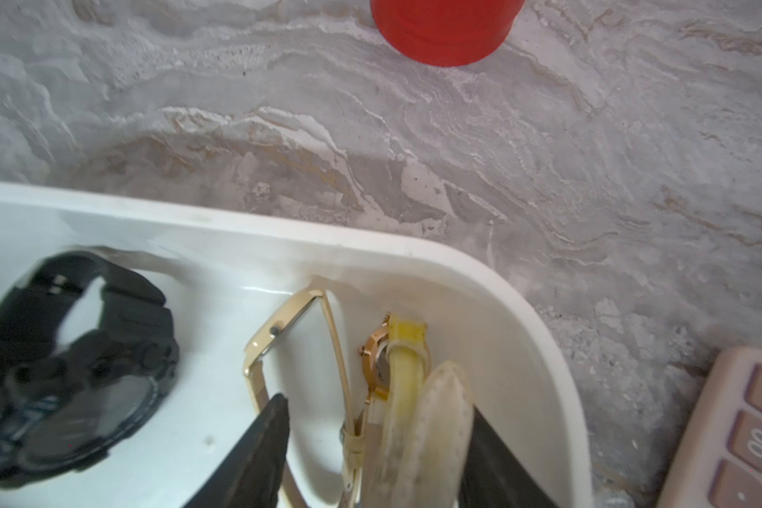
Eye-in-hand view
If you removed whichever of the slim gold-cased watch near (286, 315) or the cream-strapped watch near (422, 415) is further right in the image, which would remain?
Answer:
the slim gold-cased watch
Pushing the slim gold-cased watch near (286, 315) in a straight line until it touches the cream-strapped watch near (422, 415): which way does the slim gold-cased watch near (286, 315) travel in the camera's view, left or right?
Answer:
right
Would the camera flash's light be stronger by the time it reached the cream-strapped watch near (422, 415) than at the slim gold-cased watch near (286, 315)?
Answer:
yes
